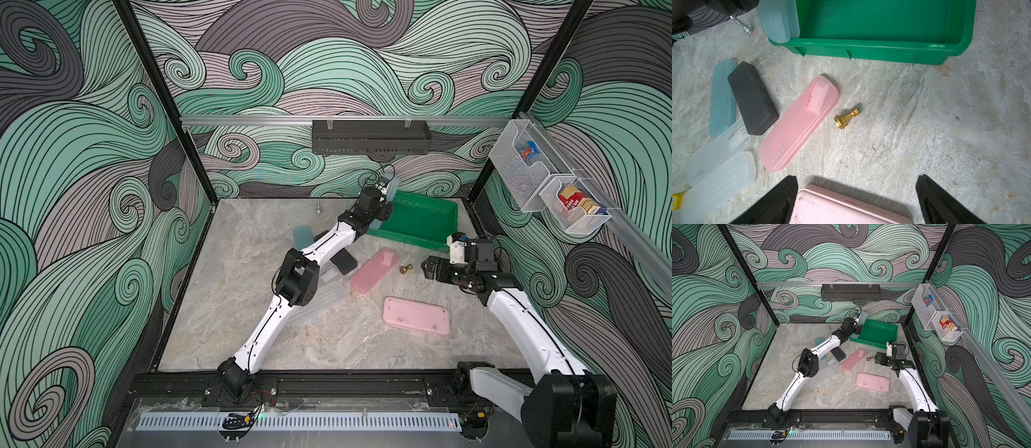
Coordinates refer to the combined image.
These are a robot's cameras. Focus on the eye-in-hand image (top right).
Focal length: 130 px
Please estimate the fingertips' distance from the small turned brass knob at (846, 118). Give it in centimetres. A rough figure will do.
I'd put it at 14 centimetres.

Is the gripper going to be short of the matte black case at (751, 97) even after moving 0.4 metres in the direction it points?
No.

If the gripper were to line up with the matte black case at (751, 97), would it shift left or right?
Confirmed: left.

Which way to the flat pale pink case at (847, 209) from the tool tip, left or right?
Going by the photo, left.

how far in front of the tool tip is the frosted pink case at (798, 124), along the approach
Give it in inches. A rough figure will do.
6 inches or so.

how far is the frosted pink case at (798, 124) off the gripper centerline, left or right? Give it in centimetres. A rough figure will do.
It comes to 12 centimetres to the left.

